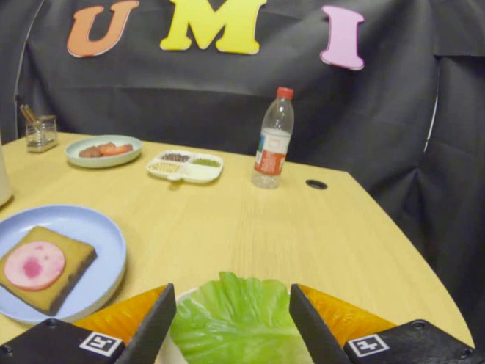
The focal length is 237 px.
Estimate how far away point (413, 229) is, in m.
0.724
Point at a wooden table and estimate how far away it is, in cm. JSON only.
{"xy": [236, 223], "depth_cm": 36.0}
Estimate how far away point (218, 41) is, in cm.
66.9
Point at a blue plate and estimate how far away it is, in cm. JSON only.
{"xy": [90, 230], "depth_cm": 25.4}
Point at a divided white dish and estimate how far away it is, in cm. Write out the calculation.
Location: (186, 166)
Edge pixels: (149, 163), (222, 170)
Apparent size = sqrt((222 - 149)^2 + (170 - 163)^2) = 73 px
Actual size: about 17.0 cm
Depth = focal length * actual size / apparent size = 237 * 17.0 / 73 = 55.2 cm
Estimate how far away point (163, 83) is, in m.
0.729
